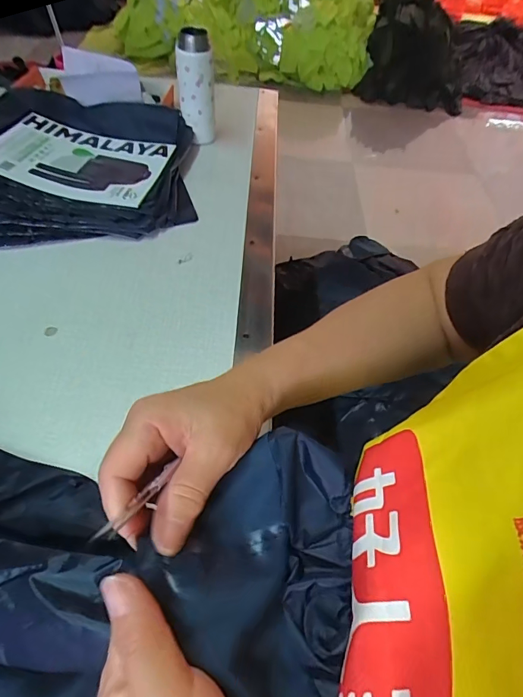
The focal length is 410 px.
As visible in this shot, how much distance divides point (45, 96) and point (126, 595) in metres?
0.961

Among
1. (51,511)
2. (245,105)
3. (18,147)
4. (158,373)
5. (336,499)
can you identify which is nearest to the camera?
(336,499)

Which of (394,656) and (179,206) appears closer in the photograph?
(394,656)

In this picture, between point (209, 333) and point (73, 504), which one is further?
point (209, 333)

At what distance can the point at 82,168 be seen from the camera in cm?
72.2

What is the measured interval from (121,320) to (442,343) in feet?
1.321

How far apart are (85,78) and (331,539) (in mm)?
994

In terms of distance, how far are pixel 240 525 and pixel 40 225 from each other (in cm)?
58.7

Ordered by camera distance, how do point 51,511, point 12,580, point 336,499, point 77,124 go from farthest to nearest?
1. point 77,124
2. point 51,511
3. point 12,580
4. point 336,499

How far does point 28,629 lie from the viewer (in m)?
0.238

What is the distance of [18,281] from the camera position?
1.886 ft

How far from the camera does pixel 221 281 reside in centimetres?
59.8

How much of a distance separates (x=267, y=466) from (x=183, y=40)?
0.778m

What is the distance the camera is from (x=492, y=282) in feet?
0.856

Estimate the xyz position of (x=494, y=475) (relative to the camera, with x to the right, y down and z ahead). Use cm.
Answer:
(9.6, 5.3, 17.0)

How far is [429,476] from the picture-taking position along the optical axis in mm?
187

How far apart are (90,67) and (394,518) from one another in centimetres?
98.4

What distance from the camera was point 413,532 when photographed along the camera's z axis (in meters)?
0.181

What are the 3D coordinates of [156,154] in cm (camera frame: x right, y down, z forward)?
(-19.3, -35.8, 75.7)

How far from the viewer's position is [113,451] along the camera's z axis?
0.695ft

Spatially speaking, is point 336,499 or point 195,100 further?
point 195,100

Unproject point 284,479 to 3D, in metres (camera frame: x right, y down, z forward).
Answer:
(0.013, 0.075, 0.236)

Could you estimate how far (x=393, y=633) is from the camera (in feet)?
0.538
